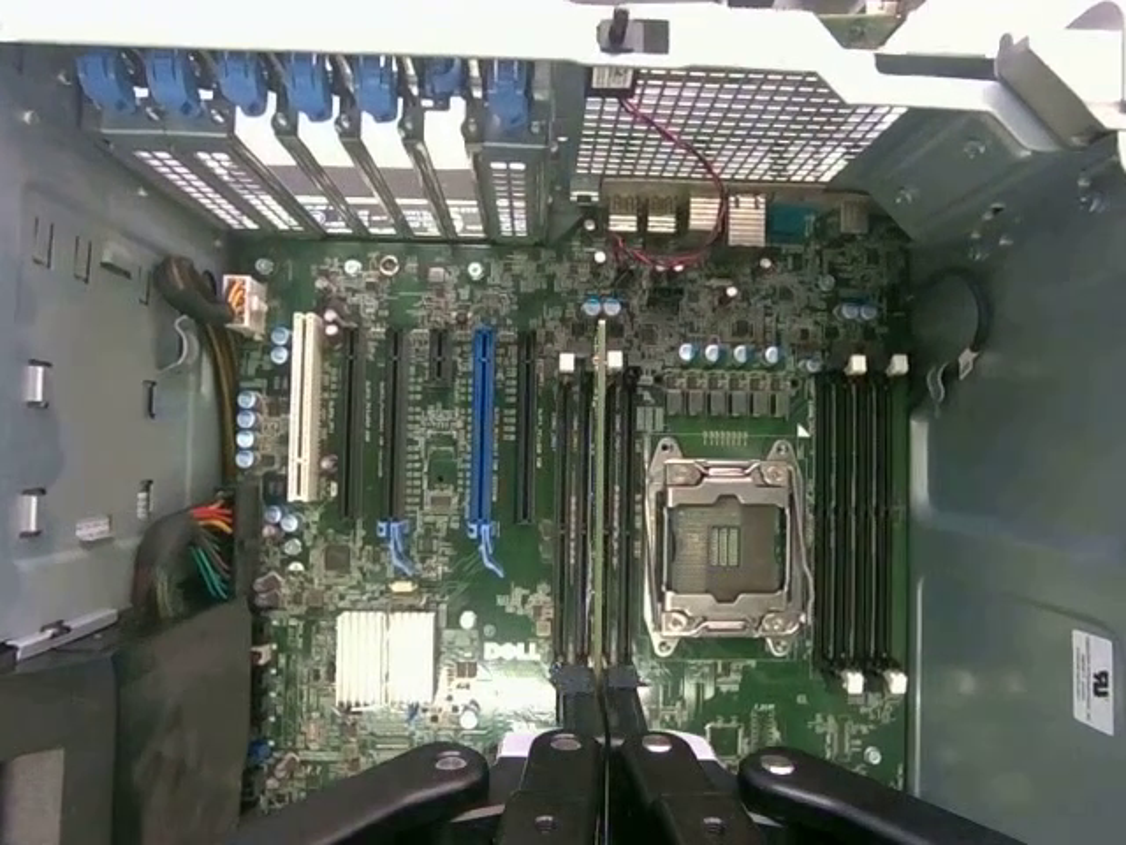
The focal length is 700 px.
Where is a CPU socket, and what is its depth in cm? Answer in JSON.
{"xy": [725, 520], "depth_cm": 33.1}
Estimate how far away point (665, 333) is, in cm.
33.6
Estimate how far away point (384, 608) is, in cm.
32.5
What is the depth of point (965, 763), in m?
0.291
